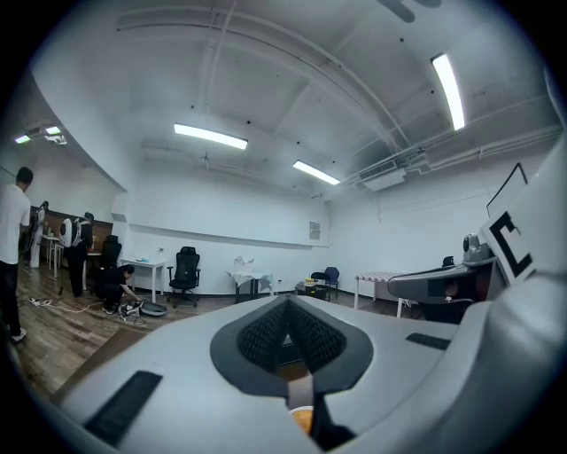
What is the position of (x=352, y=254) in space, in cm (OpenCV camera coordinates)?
(213.2, 86.7, 404.2)

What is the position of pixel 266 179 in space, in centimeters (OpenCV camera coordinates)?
(-60.1, -143.3, 385.4)

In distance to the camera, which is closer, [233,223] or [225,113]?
[225,113]

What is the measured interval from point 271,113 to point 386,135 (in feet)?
7.877

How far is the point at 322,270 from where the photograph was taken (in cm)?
468.3

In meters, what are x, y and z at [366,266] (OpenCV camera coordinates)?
(2.377, 1.165, 3.556)

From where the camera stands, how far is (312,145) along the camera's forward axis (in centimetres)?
287.8

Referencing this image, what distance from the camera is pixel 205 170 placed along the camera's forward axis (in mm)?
3191

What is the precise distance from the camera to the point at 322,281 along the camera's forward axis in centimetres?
403.7

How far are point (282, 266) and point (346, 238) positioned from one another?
234.2 cm

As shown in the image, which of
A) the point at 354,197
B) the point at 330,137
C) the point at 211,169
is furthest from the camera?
the point at 354,197

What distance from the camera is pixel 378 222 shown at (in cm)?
344.0

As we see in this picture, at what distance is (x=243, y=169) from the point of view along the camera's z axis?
3.339 metres

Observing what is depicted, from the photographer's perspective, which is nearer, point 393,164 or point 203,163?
point 393,164

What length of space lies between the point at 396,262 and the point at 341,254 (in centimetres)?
179.1

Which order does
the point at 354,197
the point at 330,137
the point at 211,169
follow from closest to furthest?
the point at 330,137 → the point at 211,169 → the point at 354,197

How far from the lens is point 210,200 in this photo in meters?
3.203

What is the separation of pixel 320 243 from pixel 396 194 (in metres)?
2.900

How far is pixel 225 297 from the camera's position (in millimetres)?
3066

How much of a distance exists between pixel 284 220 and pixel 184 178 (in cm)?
310.1

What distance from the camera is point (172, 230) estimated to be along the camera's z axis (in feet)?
8.836

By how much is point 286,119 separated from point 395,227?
12.096 feet

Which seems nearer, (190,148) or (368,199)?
(190,148)
